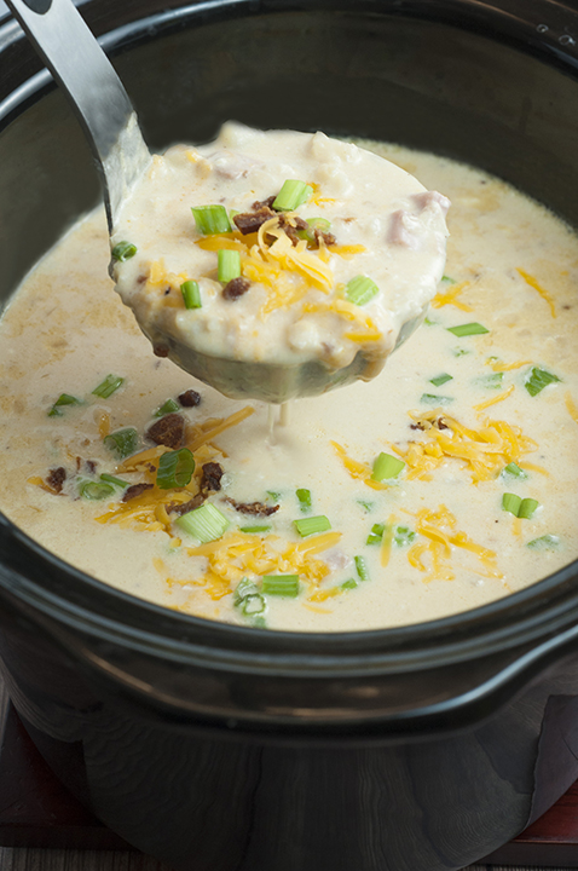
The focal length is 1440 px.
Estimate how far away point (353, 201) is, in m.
0.42
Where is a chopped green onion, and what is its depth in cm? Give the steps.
Position in the image: (204, 523)
Edges: (175, 520), (227, 525)
Span in the image = sqrt((227 - 175)^2 + (525 - 520)^2) = 52 px
Physical span: about 1.6 cm
Distance from the camera = focal length * physical span / span in the image = 1440 * 1.6 / 52 = 44.3 cm
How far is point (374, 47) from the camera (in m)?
0.54
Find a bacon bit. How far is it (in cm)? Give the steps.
Position in the image: (253, 507)
Edges: (225, 501), (278, 509)
Span in the image = sqrt((278 - 225)^2 + (509 - 501)^2) = 54 px
Physical span: about 1.6 cm
Distance from the camera = focal length * physical span / span in the image = 1440 * 1.6 / 54 = 42.7 cm
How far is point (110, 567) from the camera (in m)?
0.43
